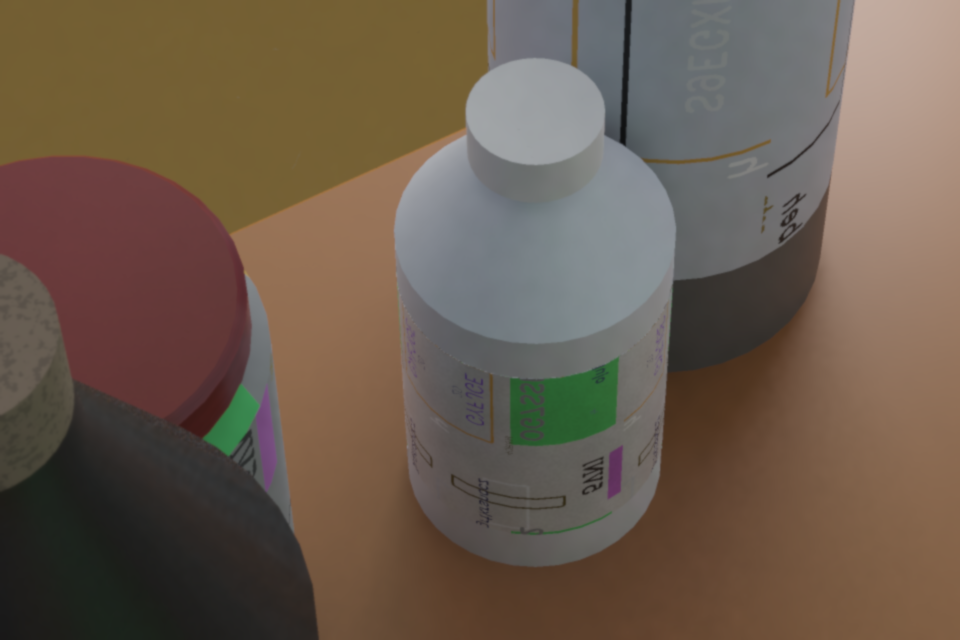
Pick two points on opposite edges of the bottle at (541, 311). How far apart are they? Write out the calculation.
Real span ~ 6.2 cm
Endpoints: (398, 304), (669, 319)
Span in pixels = sqrt((669 - 398)**2 + (319 - 304)**2) = 271 px
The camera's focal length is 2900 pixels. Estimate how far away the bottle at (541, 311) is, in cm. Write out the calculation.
Distance = focal length * real span / span in pixels = 2900 * 6.2 / 271 = 66.3 cm
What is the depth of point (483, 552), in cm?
71.7
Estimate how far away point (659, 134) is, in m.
0.673
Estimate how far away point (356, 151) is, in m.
1.976
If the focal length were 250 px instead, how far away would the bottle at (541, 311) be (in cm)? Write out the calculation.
Distance = focal length * real span / span in pixels = 250 * 6.2 / 271 = 5.7 cm
